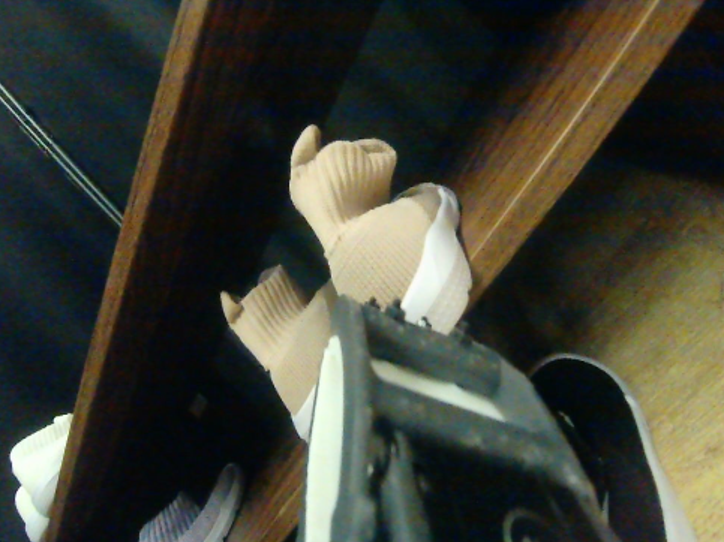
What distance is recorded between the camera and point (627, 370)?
24.3cm

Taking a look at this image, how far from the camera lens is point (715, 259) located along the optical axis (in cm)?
23.3

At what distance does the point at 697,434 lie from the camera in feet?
0.656

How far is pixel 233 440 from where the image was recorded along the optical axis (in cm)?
42.6

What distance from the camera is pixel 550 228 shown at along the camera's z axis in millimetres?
372

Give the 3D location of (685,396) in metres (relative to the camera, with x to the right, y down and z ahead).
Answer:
(0.137, 0.052, 0.212)

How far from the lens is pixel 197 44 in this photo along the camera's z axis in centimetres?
16.8

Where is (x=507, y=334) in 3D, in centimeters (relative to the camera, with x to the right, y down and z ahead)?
(10.6, 4.6, 35.1)

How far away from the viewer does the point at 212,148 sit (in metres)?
0.219

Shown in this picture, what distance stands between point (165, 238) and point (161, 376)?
142 millimetres

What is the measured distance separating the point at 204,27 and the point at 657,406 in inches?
9.99

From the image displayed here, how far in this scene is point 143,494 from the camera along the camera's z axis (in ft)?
1.235

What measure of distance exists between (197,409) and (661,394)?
0.379 meters

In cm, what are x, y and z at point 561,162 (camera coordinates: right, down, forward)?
(6.1, -3.4, 14.2)

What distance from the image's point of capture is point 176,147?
0.192 meters
